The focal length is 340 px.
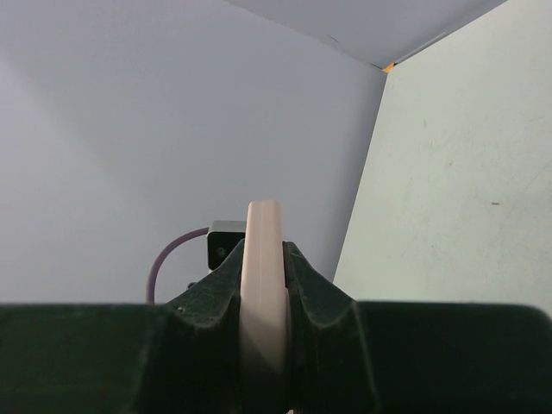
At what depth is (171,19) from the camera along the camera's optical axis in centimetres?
76.7

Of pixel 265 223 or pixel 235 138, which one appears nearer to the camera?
pixel 265 223

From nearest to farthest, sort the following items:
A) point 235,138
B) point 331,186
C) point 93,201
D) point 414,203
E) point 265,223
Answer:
point 265,223, point 414,203, point 93,201, point 235,138, point 331,186

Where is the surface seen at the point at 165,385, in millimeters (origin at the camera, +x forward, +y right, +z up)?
(37, -12, -20)

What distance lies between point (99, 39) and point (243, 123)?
0.36m

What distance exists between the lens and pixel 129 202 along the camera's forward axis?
745 mm

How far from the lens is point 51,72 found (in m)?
0.70

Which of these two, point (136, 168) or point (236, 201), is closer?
point (136, 168)

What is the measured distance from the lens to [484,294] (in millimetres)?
450

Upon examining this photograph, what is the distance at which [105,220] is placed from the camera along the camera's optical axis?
0.73 metres

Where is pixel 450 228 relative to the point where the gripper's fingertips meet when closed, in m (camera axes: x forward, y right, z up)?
(0.388, 0.284, -0.017)

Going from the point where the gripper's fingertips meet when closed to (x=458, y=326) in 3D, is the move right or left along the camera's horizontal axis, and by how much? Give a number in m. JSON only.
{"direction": "right", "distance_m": 0.021}

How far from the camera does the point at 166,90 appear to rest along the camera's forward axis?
2.510 ft

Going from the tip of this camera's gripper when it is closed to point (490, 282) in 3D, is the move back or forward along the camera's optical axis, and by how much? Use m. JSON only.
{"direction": "forward", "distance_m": 0.297}

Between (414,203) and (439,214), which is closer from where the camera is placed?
(439,214)

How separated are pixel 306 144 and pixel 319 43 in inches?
10.49

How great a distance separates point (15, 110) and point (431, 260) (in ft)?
2.76

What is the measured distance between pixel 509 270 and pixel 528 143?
6.83 inches

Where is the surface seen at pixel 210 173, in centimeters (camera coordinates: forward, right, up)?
(79.7, -15.0, 7.5)

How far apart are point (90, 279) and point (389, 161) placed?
2.307ft

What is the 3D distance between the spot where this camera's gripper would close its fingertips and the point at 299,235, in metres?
0.72

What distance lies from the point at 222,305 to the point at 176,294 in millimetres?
754

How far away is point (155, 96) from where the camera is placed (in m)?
0.76

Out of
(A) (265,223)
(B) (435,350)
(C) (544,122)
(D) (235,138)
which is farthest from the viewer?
(D) (235,138)

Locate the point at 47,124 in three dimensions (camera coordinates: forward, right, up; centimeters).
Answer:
(69.6, -47.1, 16.8)

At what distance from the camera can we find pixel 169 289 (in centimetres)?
77.4

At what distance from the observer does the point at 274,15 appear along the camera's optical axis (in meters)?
0.82
